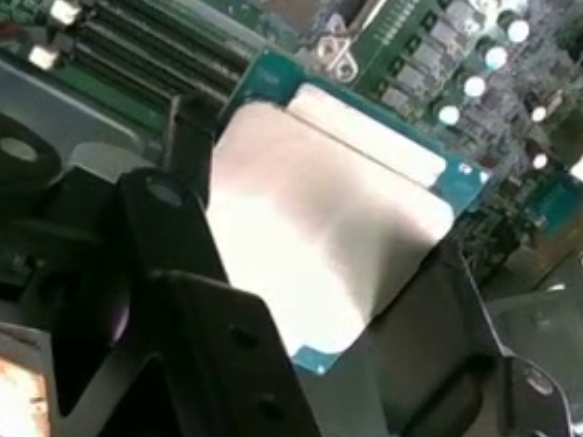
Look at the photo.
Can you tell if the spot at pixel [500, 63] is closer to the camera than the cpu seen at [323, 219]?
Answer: no
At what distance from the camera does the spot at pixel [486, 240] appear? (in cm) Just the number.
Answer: 37.3
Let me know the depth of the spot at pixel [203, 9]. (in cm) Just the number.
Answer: 31.6
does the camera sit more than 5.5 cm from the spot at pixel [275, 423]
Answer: yes
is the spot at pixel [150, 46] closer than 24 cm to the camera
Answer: no
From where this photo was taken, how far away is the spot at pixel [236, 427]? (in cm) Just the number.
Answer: 7.5
